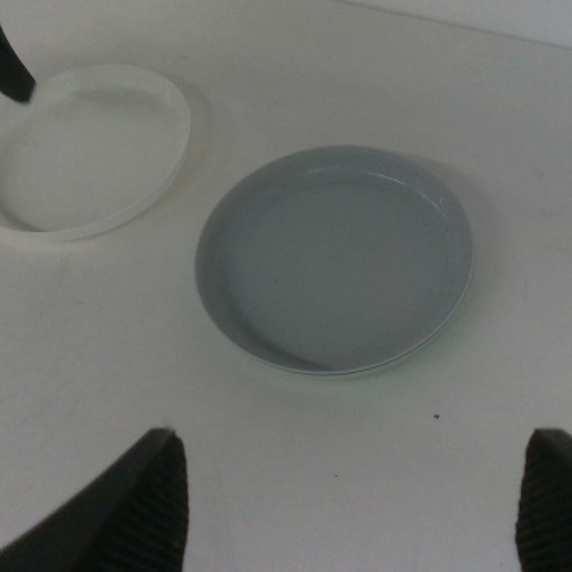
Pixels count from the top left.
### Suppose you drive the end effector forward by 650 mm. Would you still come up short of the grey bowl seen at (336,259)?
no

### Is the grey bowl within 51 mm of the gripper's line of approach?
no

